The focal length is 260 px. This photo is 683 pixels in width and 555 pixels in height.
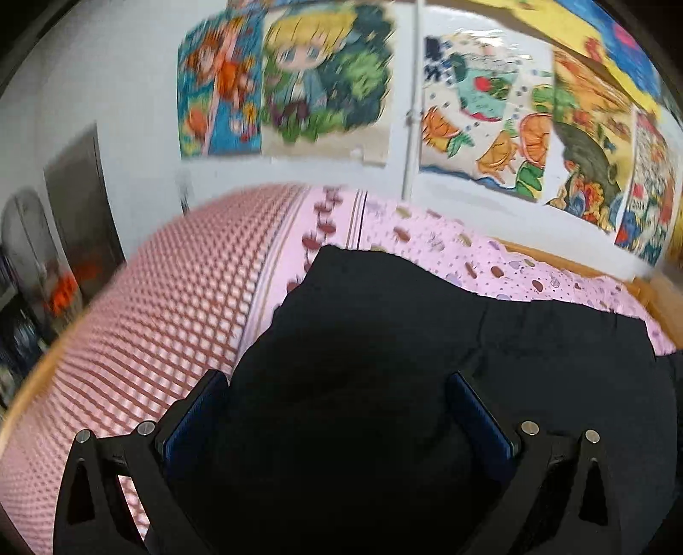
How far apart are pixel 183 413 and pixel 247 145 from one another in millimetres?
546

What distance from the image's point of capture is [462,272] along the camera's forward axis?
258mm

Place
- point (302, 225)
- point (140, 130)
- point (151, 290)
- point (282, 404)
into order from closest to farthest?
point (282, 404) → point (151, 290) → point (302, 225) → point (140, 130)

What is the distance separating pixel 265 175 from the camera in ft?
1.644

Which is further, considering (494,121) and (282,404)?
(494,121)

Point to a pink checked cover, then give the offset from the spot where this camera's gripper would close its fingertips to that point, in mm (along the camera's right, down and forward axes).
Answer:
(171, 299), offset (-123, -32, 38)

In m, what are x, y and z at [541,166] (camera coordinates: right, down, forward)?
(0.392, -0.249, 0.346)

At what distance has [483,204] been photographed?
43.1 centimetres

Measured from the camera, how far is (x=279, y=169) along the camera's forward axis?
489mm

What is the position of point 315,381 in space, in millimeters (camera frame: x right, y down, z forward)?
(-11, 43, 129)

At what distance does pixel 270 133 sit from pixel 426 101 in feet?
0.997

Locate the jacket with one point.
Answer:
[384,342]

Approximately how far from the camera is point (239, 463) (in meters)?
0.094

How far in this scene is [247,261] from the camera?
0.673ft

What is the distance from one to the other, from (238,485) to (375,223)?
0.253 m

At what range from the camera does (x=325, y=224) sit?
24.7 centimetres

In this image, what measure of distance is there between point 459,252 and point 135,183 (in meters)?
0.890

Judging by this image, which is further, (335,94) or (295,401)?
(335,94)

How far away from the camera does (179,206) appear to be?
600 millimetres
